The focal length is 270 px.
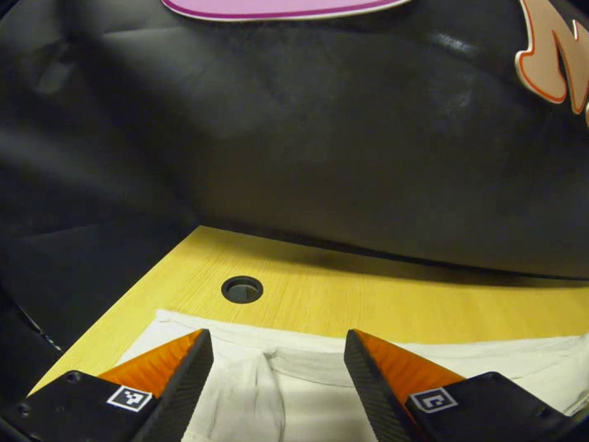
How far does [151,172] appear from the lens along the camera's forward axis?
0.338 metres

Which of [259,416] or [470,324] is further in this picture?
[470,324]

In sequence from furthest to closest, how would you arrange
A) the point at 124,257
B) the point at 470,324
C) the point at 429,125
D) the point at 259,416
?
the point at 124,257, the point at 470,324, the point at 429,125, the point at 259,416

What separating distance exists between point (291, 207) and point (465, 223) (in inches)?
8.53

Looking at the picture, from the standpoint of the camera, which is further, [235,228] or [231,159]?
[235,228]

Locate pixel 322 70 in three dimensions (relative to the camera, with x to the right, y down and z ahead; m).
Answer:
(0.026, -0.151, 0.200)

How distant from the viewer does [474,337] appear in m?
0.251

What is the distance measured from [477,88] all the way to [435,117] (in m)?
0.060

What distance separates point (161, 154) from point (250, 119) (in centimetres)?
14.0

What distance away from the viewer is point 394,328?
10.91 inches

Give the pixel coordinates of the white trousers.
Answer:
(284, 427)

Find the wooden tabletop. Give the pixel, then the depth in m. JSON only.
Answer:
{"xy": [417, 303], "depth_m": 0.316}

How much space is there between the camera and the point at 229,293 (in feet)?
1.053

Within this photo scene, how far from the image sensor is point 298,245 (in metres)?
0.427

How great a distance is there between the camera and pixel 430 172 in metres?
0.245

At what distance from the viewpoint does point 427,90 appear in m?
0.191

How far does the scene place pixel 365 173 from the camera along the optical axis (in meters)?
0.262

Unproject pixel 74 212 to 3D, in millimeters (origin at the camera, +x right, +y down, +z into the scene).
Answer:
(-350, -17, 316)

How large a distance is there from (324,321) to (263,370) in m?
0.108
